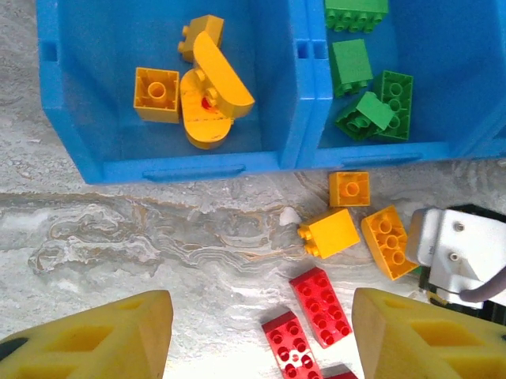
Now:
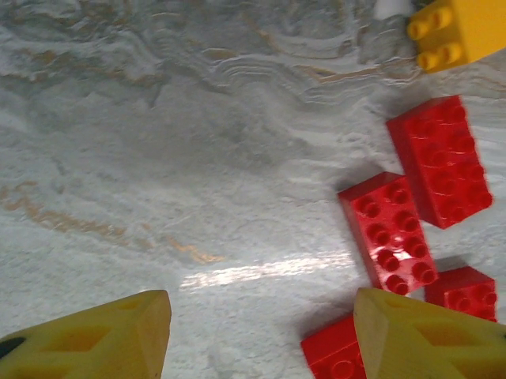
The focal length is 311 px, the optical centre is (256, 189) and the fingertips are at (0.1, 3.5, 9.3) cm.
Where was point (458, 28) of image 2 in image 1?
[314, 241]
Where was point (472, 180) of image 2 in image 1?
[335, 319]
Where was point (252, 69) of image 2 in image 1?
[210, 254]
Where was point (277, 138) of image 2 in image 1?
[224, 293]
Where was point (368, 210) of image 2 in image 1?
[275, 339]
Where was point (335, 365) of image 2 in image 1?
out of view
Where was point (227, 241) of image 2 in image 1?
[192, 357]
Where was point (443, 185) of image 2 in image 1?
[319, 322]
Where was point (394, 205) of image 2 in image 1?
[291, 335]
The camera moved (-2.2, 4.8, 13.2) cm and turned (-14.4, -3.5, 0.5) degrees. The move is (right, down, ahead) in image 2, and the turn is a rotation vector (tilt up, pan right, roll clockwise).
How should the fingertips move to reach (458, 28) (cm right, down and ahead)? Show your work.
Match in image 1: (314, 241)
Lens distortion: small
Without the rotation = (314, 241) rotated by (14.4, 3.5, -0.5) degrees = (333, 162)
Shift in y = 162 - 28 = 134 px
Pixels from centre = 162 - 189 = -27 px
Depth = (focal length · move down - pixels from centre · move ahead) / shift = (311 · 4.8 - (-27) · 13.2) / 134 = (1492.8 - (-356.4)) / 134 = 1849.2 / 134 = 13.8 cm
Right of the camera ≈ 9.1 cm
Down from the camera ≈ -7.3 cm
From the fingertips = (right, down, depth) - fingertips = (9.1, -7.3, 13.8) - (0.1, 3.5, 9.3) = (9.0, -10.8, 4.5) cm
Between the fingers? no
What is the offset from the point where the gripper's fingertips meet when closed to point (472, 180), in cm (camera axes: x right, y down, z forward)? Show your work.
Match in image 1: (335, 319)
Lens distortion: small
Without the rotation = (335, 319) rotated by (14.4, 3.5, -0.5) degrees = (350, 235)
Shift in x = 350 - 472 = -122 px
Pixels from centre = 350 - 256 = 94 px
Depth = (focal length · move right - pixels from centre · move ahead) / shift = (311 · (-2.2) - 94 · 13.2) / (-122) = (-684.2 - 1240.8) / (-122) = -1925 / (-122) = 15.8 cm
Right of the camera = (x - centre x) · depth / focal length = (472 - 256) · 15.8 / 311 = 11.0 cm
Down from the camera = (y - centre y) · depth / focal length = (180 - 189) · 15.8 / 311 = -0.5 cm
From the fingertips = (right, down, depth) - fingertips = (11.0, -0.5, 15.8) - (0.1, 3.5, 9.3) = (10.9, -4.0, 6.5) cm
Between the fingers? no
